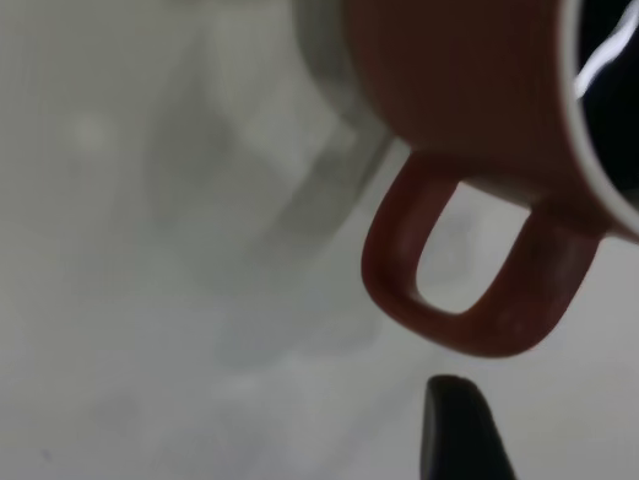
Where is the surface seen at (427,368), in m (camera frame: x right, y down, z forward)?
(0.035, 0.042, 0.244)

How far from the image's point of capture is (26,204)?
0.19 metres

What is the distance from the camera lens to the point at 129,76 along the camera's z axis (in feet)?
0.61

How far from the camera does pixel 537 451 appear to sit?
27.1 centimetres

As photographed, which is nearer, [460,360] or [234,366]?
[234,366]

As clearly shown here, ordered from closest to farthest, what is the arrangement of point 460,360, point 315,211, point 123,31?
1. point 123,31
2. point 315,211
3. point 460,360

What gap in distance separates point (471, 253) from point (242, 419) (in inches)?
3.44

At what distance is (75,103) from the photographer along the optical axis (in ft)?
0.60

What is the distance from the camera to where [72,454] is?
21.8 centimetres

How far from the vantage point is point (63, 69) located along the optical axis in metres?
0.18

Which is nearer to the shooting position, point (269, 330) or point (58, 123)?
point (58, 123)

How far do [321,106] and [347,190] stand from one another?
2.6 centimetres

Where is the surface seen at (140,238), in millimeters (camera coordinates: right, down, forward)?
(-48, 0, 201)

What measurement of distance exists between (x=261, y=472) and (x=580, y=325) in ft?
0.38

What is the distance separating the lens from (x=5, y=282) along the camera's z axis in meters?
0.20

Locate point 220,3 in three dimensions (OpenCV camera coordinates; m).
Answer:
(-0.024, -0.058, 0.186)

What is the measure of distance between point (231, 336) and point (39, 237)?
61 mm

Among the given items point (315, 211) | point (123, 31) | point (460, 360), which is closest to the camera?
point (123, 31)

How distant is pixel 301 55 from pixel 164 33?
35mm

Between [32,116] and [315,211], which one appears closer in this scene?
[32,116]

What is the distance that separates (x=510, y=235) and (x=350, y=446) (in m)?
0.09

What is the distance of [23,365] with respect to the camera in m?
0.20

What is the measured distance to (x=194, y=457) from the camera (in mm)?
230
